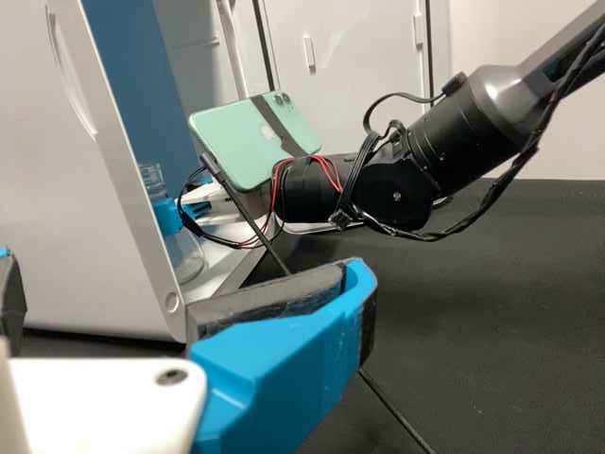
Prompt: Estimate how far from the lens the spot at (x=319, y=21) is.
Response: 51.2 cm from the camera.

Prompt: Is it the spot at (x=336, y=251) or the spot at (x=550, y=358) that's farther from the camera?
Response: It's the spot at (x=336, y=251).

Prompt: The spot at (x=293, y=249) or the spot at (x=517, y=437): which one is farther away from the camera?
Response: That would be the spot at (x=293, y=249).

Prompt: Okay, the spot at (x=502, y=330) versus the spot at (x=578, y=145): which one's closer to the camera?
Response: The spot at (x=502, y=330) is in front.

